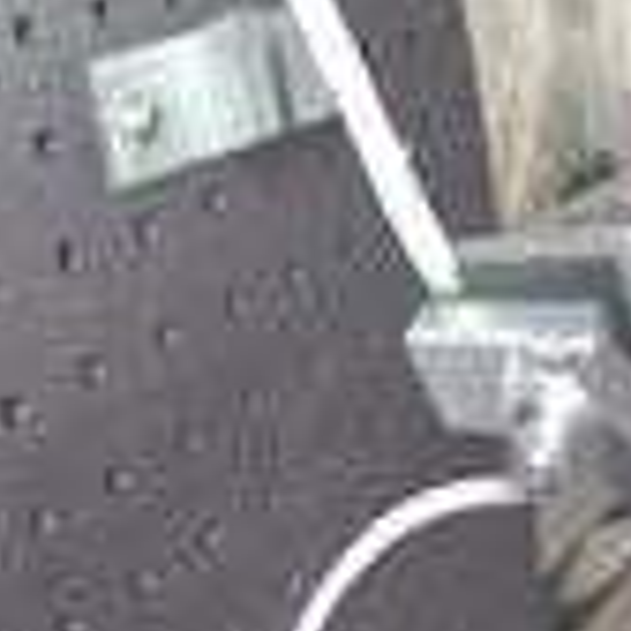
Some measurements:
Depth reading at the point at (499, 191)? 52.2 centimetres.
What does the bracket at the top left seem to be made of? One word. Metal
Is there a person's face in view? No, there isn't.
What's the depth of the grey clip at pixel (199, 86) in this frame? 23.2 centimetres.
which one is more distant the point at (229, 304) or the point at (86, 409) The point at (229, 304).
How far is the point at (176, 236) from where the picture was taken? 23.1 centimetres.
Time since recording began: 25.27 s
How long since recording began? 25.27 s
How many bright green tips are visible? There is one bright green tip.
